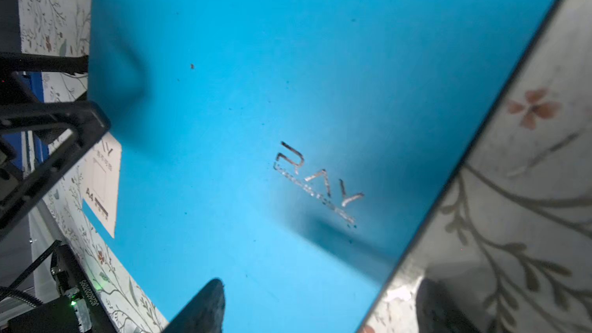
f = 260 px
Operator: How far is the RAY logo @ (316,179) from where the fingertips are? Roughly is fine.
Robot: 40 millimetres.
